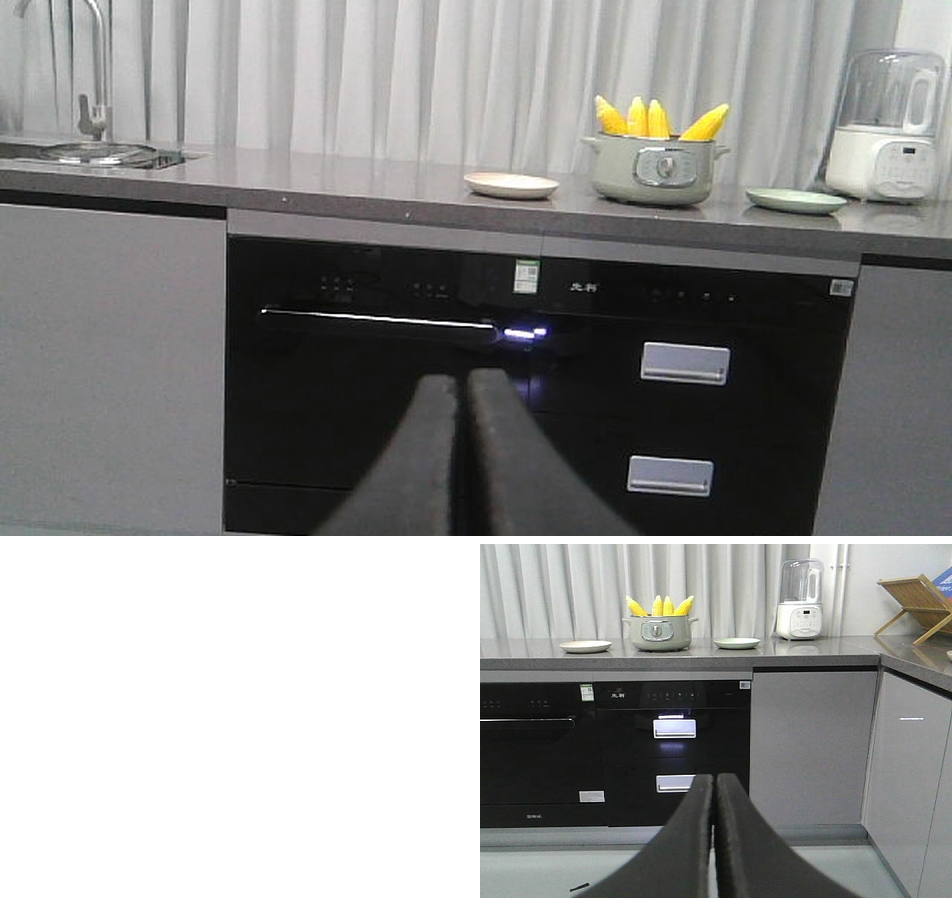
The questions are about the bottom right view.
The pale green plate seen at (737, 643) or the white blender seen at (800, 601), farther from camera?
The white blender
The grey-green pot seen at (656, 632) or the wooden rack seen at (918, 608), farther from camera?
The wooden rack
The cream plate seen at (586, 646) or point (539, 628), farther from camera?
Point (539, 628)
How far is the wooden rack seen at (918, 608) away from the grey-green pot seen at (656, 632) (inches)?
About 45.0 in
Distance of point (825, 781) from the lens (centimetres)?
About 146.2 cm
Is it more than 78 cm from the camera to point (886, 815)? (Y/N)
Y
